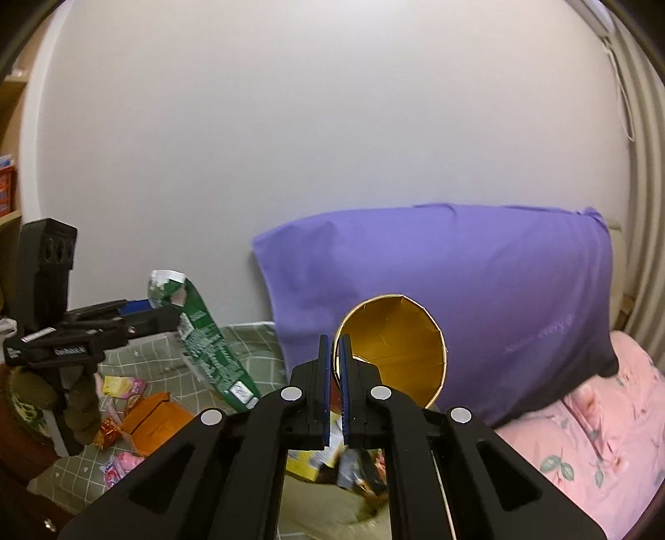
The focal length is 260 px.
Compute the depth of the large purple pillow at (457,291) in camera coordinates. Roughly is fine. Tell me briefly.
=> 384mm from the camera.
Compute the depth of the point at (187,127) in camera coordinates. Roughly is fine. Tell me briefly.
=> 336mm from the camera.
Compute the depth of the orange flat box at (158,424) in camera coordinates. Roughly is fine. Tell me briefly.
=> 329mm from the camera.
